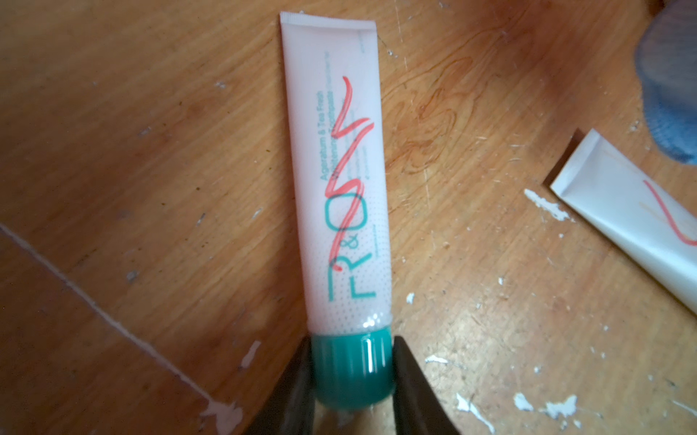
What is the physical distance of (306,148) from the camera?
0.097 meters

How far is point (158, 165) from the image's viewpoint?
0.101 meters

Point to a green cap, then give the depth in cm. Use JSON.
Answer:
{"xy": [353, 371], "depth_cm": 7.8}

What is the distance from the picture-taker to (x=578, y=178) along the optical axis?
5.24 inches

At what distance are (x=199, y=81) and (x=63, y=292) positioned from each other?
0.093 meters

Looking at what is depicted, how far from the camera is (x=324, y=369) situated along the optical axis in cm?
8.0

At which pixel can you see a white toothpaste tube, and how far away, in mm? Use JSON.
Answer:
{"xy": [339, 189], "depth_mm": 92}

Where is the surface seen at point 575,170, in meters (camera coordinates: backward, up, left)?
(-0.134, 0.022, -0.124)

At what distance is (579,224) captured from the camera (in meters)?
0.133

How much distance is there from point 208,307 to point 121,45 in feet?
0.379

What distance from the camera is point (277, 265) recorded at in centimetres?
10.1

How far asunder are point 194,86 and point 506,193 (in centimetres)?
16.0

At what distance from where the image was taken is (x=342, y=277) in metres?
0.084

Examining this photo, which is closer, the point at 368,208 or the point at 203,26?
the point at 368,208

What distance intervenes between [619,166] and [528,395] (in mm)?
126

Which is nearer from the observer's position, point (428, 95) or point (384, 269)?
point (384, 269)

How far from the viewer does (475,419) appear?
103 millimetres

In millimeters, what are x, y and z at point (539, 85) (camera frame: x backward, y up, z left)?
(-148, 72, -115)

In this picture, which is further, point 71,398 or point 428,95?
point 428,95
